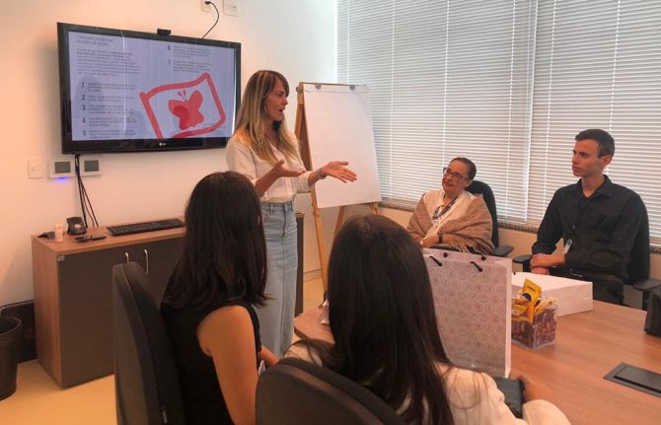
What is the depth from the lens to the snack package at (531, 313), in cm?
164.5
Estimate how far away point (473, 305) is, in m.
1.44
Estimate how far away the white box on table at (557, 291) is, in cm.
190.6
